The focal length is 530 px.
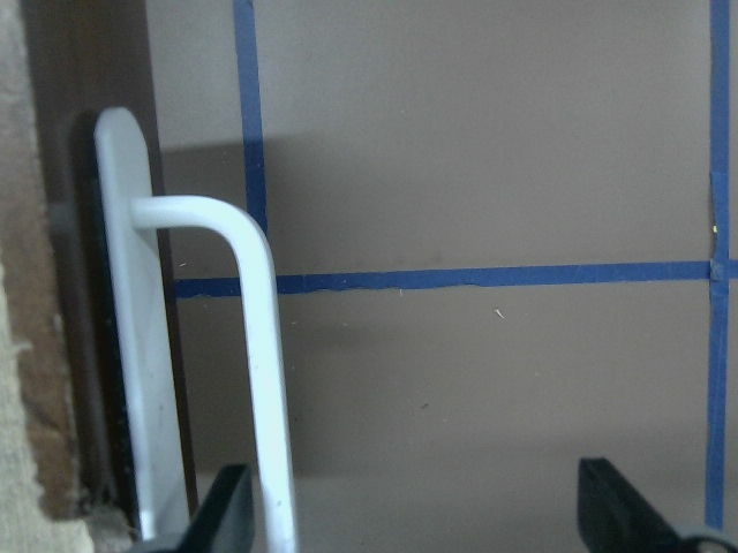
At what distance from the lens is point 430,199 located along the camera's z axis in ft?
0.911

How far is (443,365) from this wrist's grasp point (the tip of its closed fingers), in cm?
12.9

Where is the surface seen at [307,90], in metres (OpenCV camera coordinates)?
(-0.035, -0.093, 0.272)

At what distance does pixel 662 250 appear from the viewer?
0.924ft

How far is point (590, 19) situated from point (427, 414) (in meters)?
0.222

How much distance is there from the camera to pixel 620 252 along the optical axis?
281 millimetres

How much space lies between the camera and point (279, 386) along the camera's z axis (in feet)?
0.463

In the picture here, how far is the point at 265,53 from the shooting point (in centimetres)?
27.0

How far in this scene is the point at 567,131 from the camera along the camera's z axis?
275 mm

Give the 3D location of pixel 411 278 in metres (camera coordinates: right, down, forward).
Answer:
(0.019, 0.003, 0.281)

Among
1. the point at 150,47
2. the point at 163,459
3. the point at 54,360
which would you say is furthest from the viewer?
the point at 150,47

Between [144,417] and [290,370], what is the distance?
0.161 meters

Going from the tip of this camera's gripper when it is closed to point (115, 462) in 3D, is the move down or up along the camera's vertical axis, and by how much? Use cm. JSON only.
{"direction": "up", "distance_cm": 1.9}

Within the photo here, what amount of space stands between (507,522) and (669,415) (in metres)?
0.106

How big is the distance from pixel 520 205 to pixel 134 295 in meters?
0.208

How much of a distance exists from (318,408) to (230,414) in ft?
0.157

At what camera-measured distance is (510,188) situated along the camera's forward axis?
278 millimetres

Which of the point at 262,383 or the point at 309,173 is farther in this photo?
the point at 309,173

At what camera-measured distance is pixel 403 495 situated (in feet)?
0.956

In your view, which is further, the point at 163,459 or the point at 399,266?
the point at 399,266

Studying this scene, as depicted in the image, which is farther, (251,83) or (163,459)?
(251,83)

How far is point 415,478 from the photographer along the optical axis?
0.953 ft

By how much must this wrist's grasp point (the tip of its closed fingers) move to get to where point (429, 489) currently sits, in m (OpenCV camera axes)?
(0.019, 0.058, 0.132)

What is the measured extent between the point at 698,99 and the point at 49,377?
308mm

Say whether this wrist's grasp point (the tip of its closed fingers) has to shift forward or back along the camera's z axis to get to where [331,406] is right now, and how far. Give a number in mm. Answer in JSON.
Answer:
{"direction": "forward", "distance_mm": 127}

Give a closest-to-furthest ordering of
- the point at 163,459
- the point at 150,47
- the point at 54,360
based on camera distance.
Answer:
the point at 54,360
the point at 163,459
the point at 150,47

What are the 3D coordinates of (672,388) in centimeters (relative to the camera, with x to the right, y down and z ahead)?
(16.1, 6.3, 28.8)
